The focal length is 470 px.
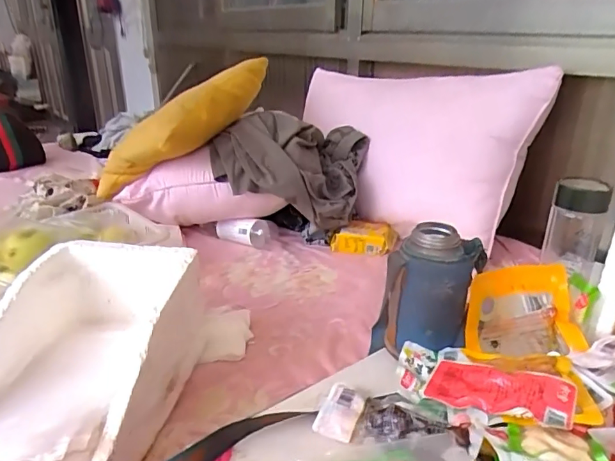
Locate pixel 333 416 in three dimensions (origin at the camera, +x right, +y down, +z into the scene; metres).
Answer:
(0.027, 0.197, 0.496)

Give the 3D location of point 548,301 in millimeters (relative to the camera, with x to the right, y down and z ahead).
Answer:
(304, 90, 590)

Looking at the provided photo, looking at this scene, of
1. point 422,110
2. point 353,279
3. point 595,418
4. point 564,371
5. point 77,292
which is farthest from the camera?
point 422,110

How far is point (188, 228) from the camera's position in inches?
44.17

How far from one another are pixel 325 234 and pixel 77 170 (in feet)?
3.542

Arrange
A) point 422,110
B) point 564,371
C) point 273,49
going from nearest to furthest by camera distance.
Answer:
point 564,371 → point 422,110 → point 273,49

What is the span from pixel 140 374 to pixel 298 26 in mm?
1212

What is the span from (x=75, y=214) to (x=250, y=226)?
13.77 inches

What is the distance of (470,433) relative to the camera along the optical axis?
1.451ft

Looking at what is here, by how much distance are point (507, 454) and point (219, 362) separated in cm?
39.7

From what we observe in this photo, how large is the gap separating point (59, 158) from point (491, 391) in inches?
72.67

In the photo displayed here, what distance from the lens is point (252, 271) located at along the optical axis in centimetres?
93.6

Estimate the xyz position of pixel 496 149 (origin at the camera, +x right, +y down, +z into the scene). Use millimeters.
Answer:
(389, -167, 965)

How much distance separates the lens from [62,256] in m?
0.666

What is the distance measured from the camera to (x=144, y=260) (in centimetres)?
67.0

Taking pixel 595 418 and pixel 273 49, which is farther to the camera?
pixel 273 49

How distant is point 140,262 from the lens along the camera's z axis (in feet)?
2.196

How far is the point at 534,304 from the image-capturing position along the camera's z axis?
23.17 inches

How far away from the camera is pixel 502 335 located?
57.3 cm

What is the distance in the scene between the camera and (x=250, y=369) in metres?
0.656

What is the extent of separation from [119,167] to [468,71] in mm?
810

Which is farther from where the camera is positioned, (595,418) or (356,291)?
(356,291)
